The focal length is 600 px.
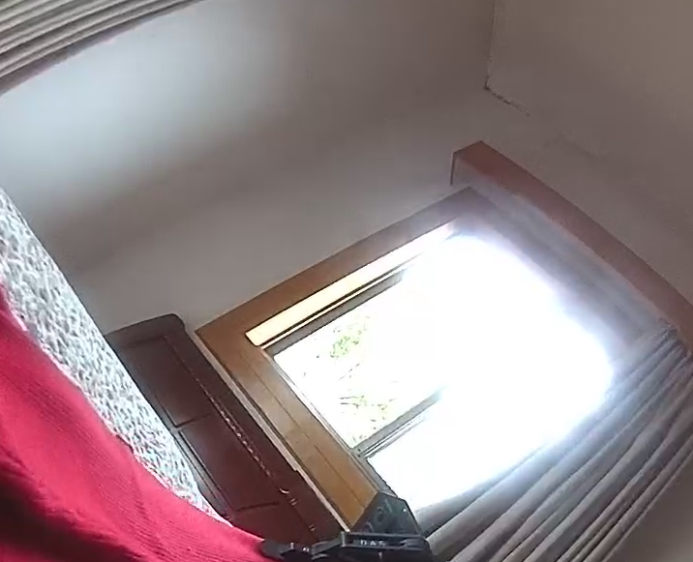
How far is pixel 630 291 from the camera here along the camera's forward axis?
6.990 feet

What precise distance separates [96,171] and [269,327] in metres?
0.897

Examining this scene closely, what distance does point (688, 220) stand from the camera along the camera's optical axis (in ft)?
7.785

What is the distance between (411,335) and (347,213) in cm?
62.6

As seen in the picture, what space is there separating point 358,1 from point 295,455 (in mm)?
1874

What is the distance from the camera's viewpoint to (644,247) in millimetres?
2368

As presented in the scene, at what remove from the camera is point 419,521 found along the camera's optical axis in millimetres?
1501

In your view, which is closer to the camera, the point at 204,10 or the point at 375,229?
the point at 204,10

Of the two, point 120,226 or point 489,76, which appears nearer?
point 120,226

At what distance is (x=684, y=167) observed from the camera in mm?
2291

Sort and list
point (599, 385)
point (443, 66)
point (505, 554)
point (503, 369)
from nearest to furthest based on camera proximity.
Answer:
1. point (505, 554)
2. point (599, 385)
3. point (503, 369)
4. point (443, 66)

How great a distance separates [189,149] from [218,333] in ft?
2.605

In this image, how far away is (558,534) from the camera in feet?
4.748

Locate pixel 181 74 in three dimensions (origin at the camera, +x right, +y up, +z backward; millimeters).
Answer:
(-580, 801, -2093)

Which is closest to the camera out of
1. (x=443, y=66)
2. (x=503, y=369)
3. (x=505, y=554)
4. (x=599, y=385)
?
(x=505, y=554)

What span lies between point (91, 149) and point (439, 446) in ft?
5.396

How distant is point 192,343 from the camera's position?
6.717ft

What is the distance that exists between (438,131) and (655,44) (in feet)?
3.995

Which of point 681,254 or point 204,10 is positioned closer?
point 204,10

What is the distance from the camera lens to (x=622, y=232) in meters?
2.431

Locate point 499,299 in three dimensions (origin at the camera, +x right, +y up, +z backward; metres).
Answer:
(0.630, -0.056, -2.400)

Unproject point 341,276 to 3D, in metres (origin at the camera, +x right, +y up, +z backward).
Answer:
(-0.020, 0.019, -2.331)

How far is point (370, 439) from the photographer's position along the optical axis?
77.25 inches
